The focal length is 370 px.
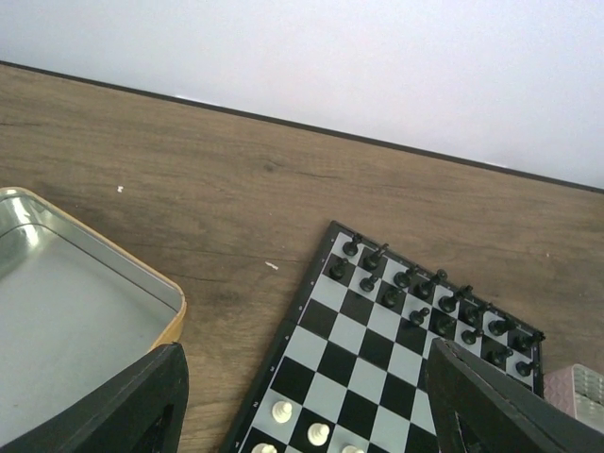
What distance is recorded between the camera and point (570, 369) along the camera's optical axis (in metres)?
0.373

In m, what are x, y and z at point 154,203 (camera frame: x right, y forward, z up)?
(-0.163, 0.397, 0.028)

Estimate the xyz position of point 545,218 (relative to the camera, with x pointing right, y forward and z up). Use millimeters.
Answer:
(395, 602, 19)

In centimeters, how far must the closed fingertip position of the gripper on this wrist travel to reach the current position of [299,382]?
24.3

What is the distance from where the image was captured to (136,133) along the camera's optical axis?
44.6 cm

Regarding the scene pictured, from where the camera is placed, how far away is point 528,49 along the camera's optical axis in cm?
50.1

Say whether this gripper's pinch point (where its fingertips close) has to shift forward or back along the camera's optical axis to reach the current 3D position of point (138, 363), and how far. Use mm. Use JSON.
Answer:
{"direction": "back", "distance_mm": 17}

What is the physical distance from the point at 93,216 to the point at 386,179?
37.5 cm

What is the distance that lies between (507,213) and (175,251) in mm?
495

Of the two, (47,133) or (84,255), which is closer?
(84,255)

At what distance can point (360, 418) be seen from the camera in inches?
12.37

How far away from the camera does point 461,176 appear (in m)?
0.597

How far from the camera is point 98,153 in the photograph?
16.26 inches

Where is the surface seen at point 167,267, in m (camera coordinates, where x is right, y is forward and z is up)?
(-0.135, 0.360, -0.037)

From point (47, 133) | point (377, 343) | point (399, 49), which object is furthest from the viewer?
point (399, 49)

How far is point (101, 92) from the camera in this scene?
46.7 centimetres

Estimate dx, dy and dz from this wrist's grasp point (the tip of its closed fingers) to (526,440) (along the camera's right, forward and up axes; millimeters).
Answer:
(33, -40, 3)

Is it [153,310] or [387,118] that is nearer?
[153,310]

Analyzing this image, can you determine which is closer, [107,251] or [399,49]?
[107,251]

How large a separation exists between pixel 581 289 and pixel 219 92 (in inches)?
23.31

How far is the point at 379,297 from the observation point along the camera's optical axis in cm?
39.3

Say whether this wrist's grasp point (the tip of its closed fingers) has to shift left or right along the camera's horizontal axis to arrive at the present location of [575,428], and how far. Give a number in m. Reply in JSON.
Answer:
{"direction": "right", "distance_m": 0.040}

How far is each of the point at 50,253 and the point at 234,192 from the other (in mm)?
193

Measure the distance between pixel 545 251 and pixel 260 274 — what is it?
442mm

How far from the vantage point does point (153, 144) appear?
1.459ft

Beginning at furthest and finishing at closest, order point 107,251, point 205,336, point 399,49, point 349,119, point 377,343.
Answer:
1. point 349,119
2. point 399,49
3. point 377,343
4. point 205,336
5. point 107,251

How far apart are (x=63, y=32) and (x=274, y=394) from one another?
19.18 inches
